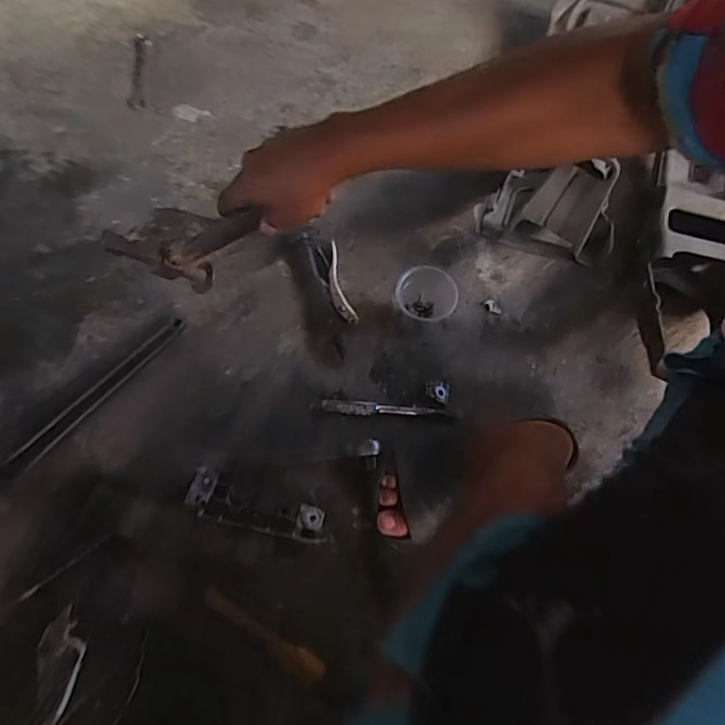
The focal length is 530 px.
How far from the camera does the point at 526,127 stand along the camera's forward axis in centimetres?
37.1

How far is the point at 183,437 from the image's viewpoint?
69.8 centimetres

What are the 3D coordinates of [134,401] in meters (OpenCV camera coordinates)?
(-0.311, 0.053, 0.725)

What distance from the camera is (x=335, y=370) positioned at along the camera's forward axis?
0.731m

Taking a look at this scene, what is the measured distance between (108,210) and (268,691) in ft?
2.428

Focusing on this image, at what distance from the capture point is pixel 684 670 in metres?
0.216

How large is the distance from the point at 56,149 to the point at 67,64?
20.8 centimetres

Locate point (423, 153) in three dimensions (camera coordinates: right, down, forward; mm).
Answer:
(48, -164, 418)

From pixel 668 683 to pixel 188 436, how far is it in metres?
0.601

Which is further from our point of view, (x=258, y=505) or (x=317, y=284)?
(x=317, y=284)

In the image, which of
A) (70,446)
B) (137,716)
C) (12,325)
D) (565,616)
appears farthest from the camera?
(12,325)

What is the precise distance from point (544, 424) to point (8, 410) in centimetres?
70.9

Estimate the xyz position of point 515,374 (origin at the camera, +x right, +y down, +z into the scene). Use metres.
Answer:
(0.215, 0.018, 0.747)

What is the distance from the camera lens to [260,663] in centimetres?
59.1

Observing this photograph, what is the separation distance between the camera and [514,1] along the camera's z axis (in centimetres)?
105.8

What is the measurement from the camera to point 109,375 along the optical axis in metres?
0.755

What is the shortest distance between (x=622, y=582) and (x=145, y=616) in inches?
22.24

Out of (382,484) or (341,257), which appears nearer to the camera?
(382,484)

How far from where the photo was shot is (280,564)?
638 millimetres

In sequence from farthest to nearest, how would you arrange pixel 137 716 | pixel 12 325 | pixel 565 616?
pixel 12 325 > pixel 137 716 > pixel 565 616

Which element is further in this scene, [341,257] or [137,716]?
[341,257]

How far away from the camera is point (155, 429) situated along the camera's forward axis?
705mm

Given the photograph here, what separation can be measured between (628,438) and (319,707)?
0.501 metres
